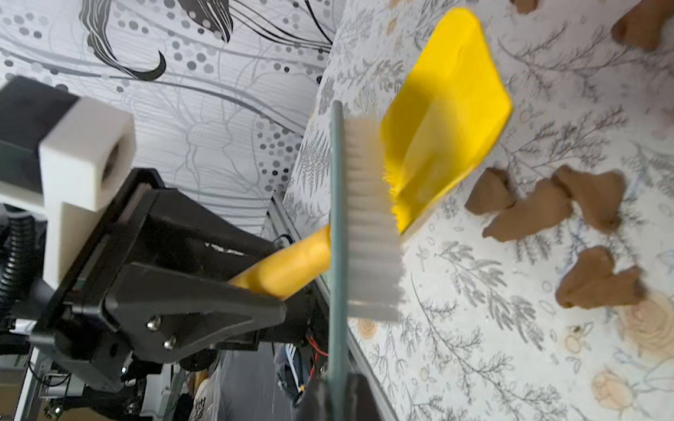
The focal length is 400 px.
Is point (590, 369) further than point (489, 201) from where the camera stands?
No

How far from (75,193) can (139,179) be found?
0.277 feet

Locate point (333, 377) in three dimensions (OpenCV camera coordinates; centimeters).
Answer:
(-0.1, 3.4, 9.2)

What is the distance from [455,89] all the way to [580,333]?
167 mm

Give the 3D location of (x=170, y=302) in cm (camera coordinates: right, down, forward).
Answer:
(-7.8, 3.9, 19.2)

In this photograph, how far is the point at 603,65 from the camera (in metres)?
0.235

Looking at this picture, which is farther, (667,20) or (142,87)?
(142,87)

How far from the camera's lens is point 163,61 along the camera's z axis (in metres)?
0.637

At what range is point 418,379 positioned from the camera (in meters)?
0.339

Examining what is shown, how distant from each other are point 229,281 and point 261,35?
1.830 ft

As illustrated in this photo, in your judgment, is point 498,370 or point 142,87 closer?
point 498,370

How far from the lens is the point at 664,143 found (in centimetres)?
20.2

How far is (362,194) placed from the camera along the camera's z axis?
0.121 metres

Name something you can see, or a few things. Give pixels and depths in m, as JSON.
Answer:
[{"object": "blade", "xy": [451, 104], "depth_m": 0.138}]

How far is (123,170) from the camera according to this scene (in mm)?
170

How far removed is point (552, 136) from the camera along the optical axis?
0.856ft

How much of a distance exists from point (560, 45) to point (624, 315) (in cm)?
16.5

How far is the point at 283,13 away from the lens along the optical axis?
0.670 m
